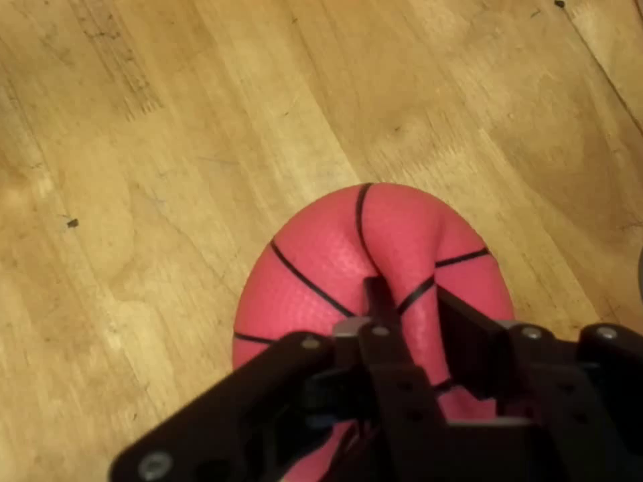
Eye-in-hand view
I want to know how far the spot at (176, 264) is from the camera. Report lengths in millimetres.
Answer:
Roughly 264 millimeters
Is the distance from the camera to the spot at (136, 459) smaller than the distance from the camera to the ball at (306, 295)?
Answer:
Yes
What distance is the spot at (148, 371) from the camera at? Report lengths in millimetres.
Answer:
Roughly 255 millimeters
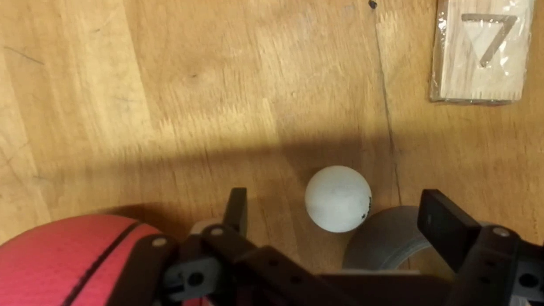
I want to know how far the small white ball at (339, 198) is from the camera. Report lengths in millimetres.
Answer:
Roughly 173 millimeters
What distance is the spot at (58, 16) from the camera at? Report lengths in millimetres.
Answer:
Roughly 195 millimeters
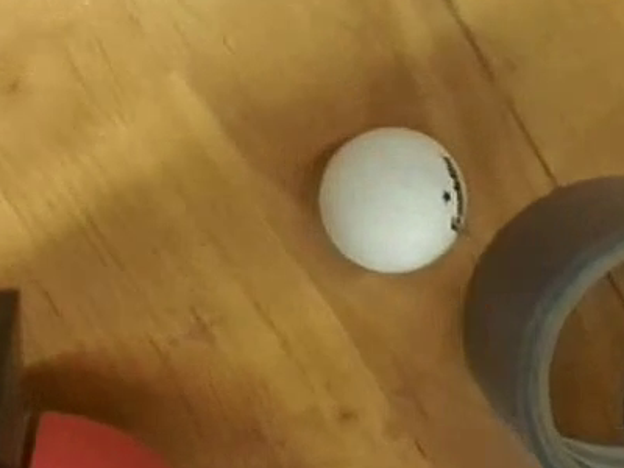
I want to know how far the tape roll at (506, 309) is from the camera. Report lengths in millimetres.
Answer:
Roughly 325 millimeters
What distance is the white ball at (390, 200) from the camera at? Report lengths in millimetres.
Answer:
Roughly 314 millimeters
